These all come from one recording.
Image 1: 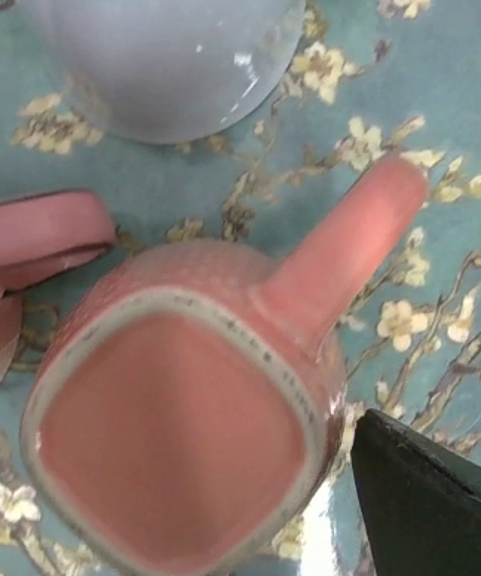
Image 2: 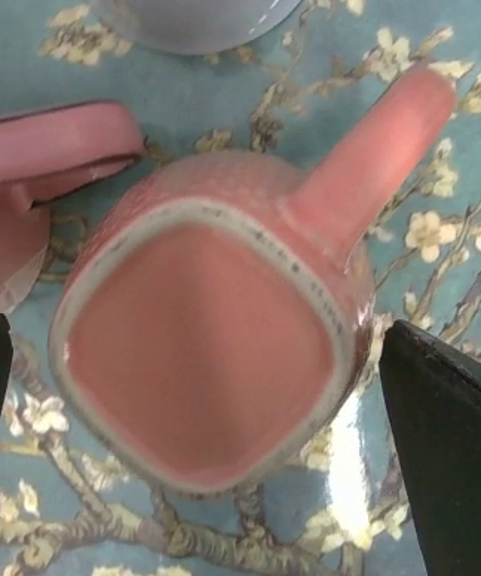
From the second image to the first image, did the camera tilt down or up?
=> up
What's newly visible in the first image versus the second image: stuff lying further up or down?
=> up
